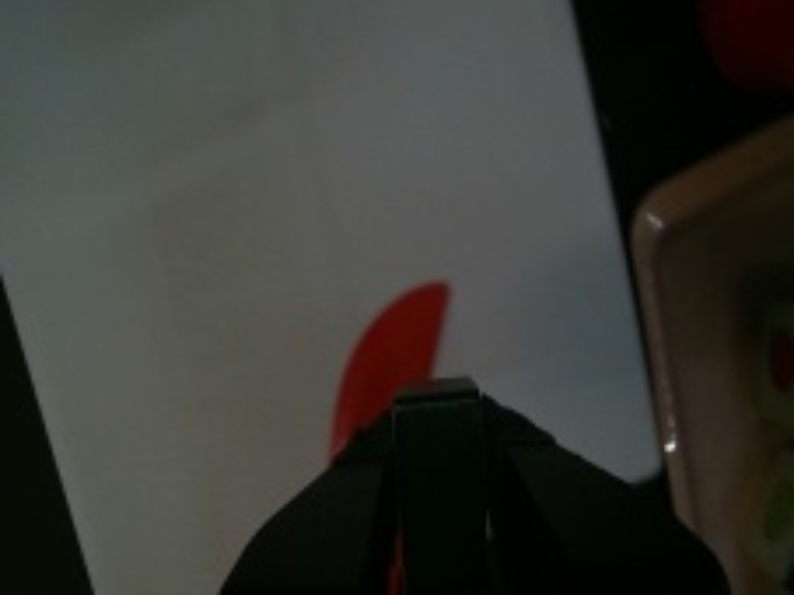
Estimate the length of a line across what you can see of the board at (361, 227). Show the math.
Actual size: about 28.3 cm
Opposite edges: (11, 303), (606, 175)
Size in the image = sqrt((606 - 11)^2 + (303 - 175)^2) = 609 px
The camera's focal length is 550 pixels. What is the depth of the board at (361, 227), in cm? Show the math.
Distance = focal length * actual size / size in the image = 550 * 28.3 / 609 = 25.6 cm
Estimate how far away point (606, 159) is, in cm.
23.6
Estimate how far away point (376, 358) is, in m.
0.25
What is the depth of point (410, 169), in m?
0.24
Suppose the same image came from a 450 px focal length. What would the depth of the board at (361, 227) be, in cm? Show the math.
Distance = focal length * actual size / size in the image = 450 * 28.3 / 609 = 20.9 cm
